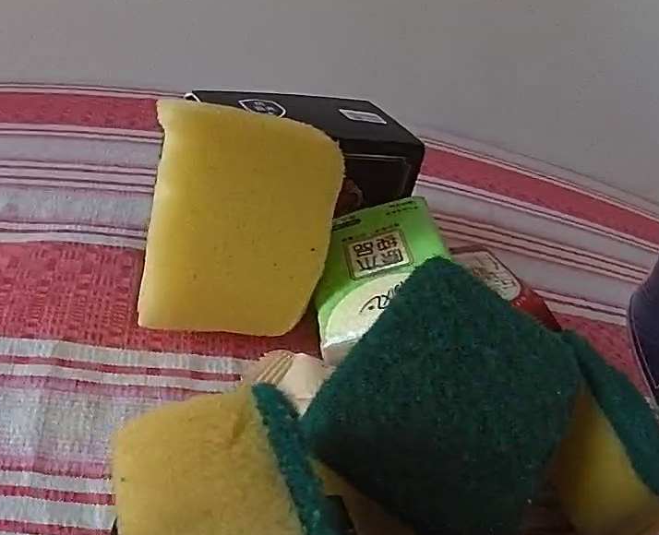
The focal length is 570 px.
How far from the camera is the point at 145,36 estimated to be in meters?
0.365

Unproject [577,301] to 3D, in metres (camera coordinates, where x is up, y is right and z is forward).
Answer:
(-0.015, 0.144, 0.308)

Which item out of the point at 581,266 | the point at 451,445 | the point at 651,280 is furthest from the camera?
the point at 581,266

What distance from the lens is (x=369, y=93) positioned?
0.423m

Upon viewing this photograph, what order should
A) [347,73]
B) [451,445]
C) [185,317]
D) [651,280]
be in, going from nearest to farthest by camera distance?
[451,445], [185,317], [651,280], [347,73]

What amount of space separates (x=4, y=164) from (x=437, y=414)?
0.861 feet

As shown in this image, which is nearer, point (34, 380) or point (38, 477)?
point (38, 477)

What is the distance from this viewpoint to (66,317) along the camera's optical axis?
196 mm

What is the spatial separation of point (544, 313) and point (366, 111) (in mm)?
134

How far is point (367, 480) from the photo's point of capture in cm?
11.8

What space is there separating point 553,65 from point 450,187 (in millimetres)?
168

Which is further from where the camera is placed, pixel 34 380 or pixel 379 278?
pixel 379 278

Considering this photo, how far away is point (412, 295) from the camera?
0.473 feet

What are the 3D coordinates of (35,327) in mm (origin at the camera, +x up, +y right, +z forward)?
(-20, -106, 187)

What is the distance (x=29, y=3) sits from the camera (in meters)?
0.329

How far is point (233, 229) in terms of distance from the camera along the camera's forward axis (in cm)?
18.5

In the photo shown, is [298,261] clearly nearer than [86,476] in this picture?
No

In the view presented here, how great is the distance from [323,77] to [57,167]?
210 millimetres

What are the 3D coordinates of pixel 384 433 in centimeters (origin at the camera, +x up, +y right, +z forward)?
(-3.6, 1.3, 12.2)

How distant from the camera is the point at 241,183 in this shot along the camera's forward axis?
0.183 meters

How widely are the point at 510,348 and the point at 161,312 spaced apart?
0.383 feet

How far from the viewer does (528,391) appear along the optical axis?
133 millimetres

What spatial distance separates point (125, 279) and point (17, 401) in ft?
0.241
